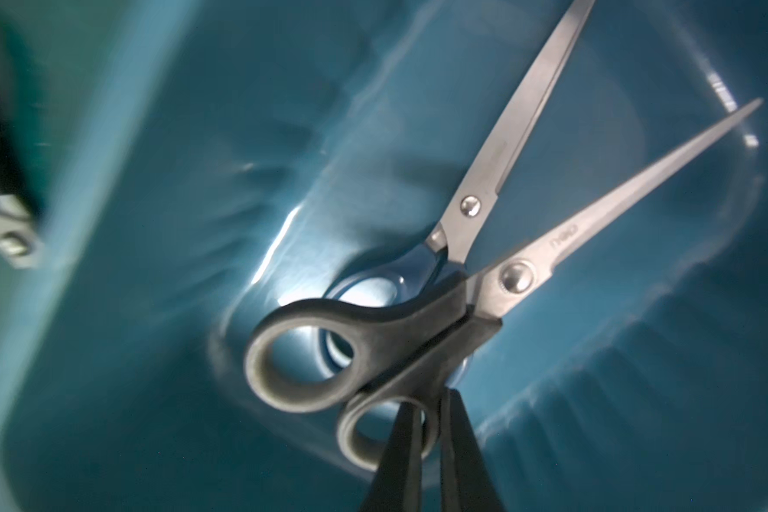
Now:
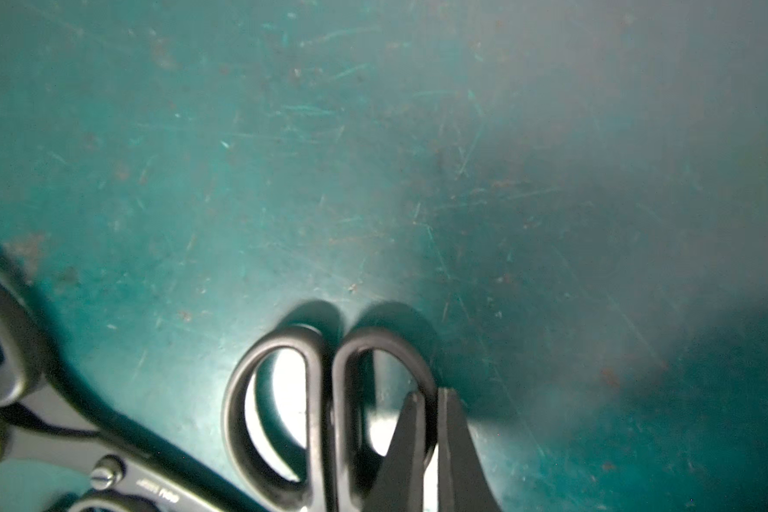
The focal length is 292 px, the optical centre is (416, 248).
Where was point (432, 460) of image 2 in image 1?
moved
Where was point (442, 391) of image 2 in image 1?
moved
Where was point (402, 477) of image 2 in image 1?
on the gripper
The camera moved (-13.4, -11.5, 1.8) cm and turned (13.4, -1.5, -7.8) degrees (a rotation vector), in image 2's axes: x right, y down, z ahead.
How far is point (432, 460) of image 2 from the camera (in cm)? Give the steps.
Match in image 1: it moved, so can't triangulate
Depth ≈ 7.1 cm
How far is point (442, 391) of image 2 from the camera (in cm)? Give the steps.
Match in image 1: it moved, so can't triangulate
Depth ≈ 9.0 cm
